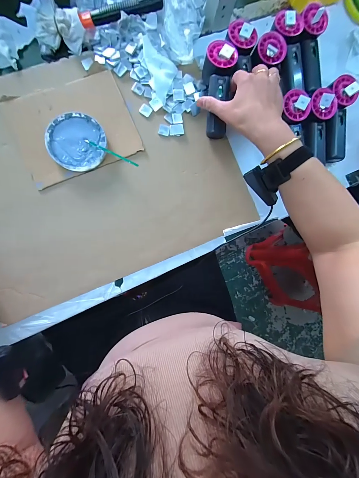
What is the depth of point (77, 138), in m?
0.376
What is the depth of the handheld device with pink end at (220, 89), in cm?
40.9
